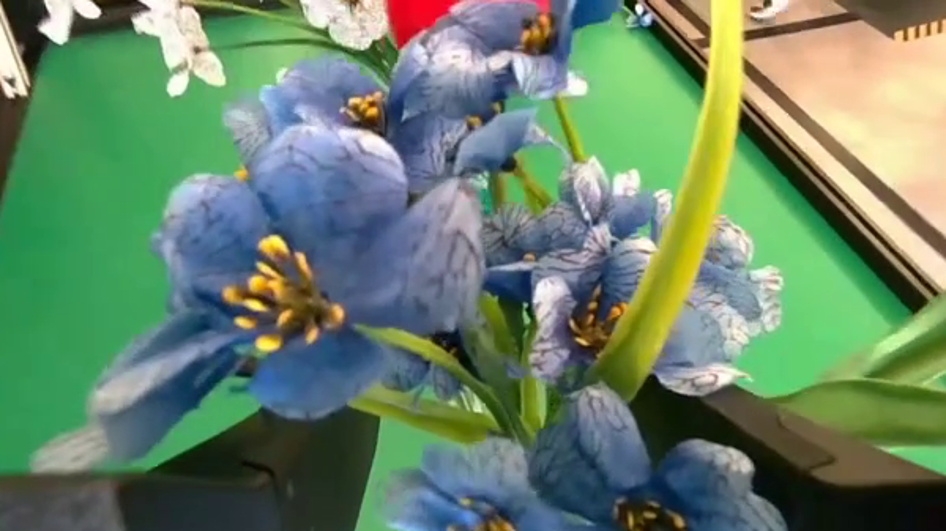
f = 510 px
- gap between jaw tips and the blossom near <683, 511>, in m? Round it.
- 0.05 metres
